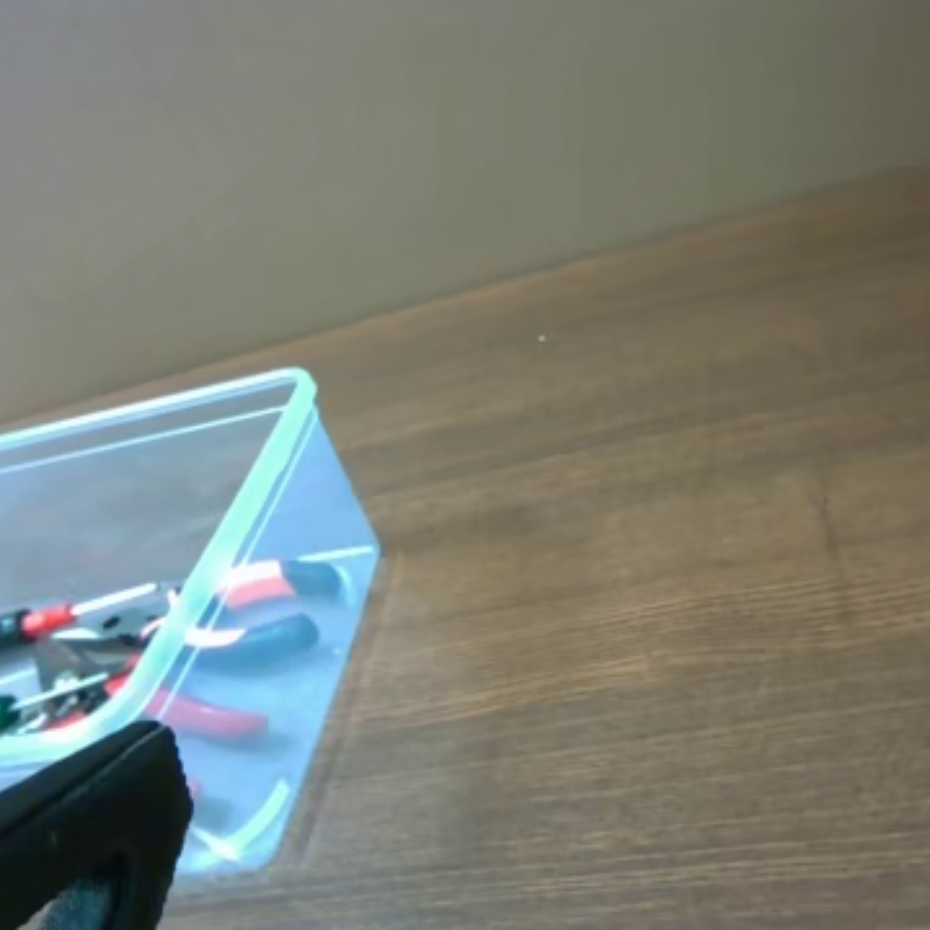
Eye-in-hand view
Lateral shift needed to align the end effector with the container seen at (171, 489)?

8.0 in left

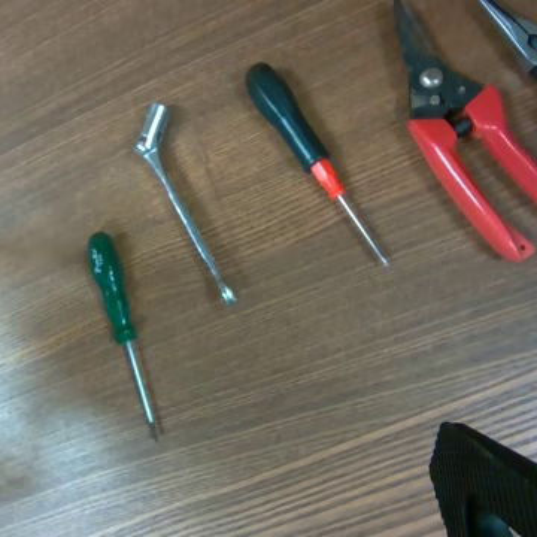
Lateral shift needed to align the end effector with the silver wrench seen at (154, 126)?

1.2 in left

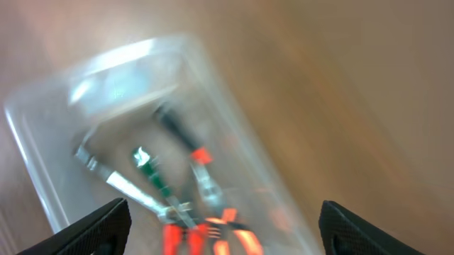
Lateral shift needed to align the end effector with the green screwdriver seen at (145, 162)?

4.2 in left

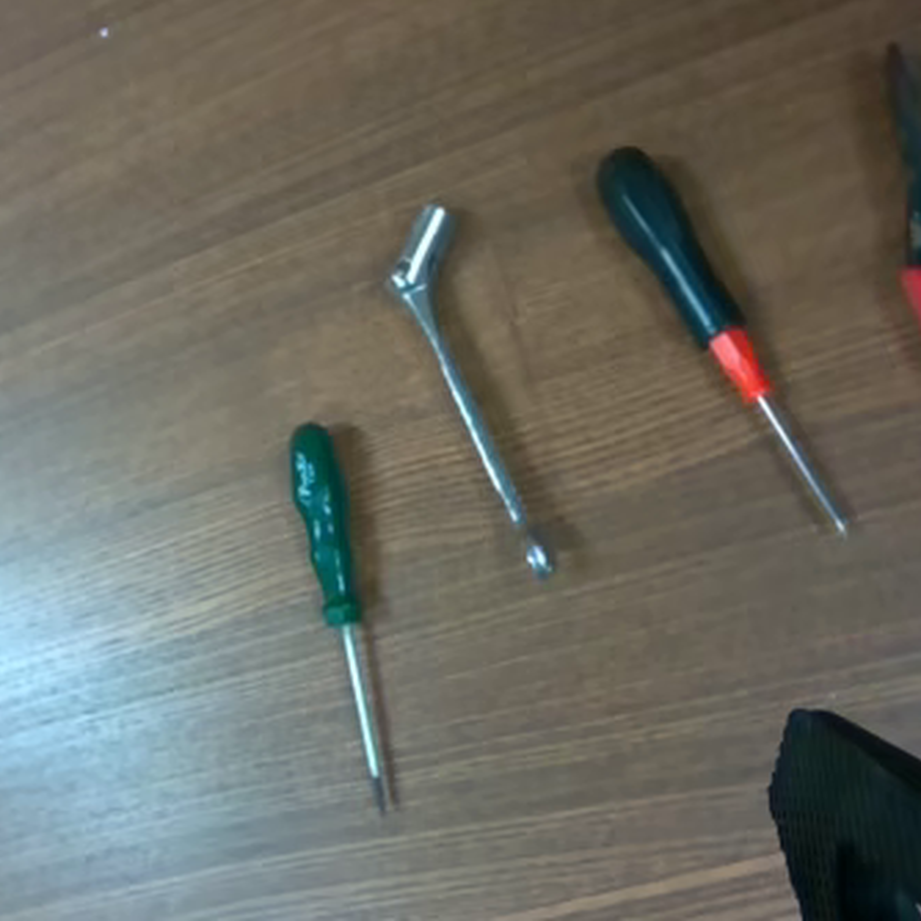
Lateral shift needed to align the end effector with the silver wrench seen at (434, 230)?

1.3 in right

